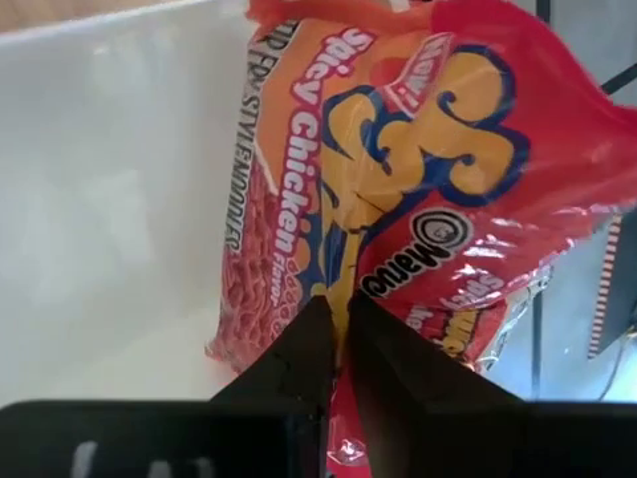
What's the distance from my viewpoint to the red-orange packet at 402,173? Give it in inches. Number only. 3.4
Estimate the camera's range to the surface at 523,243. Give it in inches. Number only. 3.4
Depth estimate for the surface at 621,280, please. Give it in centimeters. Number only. 277.0
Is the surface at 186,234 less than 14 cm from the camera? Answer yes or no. no
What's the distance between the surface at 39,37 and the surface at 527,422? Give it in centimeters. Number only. 16.6
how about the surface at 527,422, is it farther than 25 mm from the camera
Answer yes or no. yes
